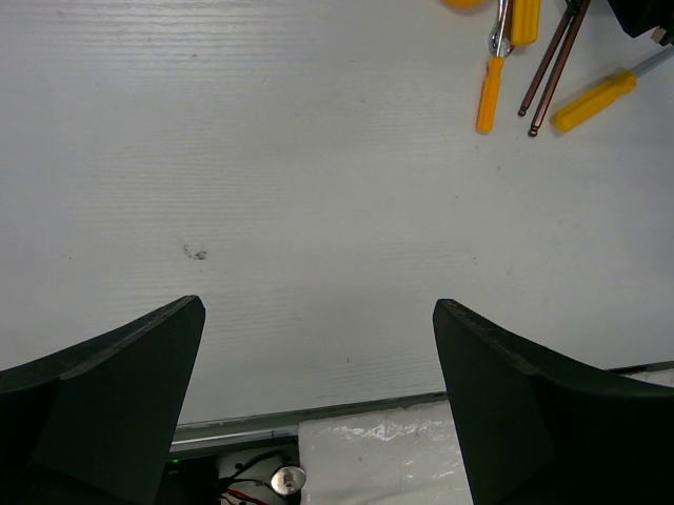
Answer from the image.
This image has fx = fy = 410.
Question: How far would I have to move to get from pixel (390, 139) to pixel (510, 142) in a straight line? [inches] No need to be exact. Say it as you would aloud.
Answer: four inches

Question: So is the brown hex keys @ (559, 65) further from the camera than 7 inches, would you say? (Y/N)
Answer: Y

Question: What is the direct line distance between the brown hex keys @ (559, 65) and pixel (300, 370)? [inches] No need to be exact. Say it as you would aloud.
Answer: twelve inches

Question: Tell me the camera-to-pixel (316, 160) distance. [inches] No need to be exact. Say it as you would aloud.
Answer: eleven inches

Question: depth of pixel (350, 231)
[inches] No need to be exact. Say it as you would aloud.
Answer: twelve inches

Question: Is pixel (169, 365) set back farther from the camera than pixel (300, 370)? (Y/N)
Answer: N

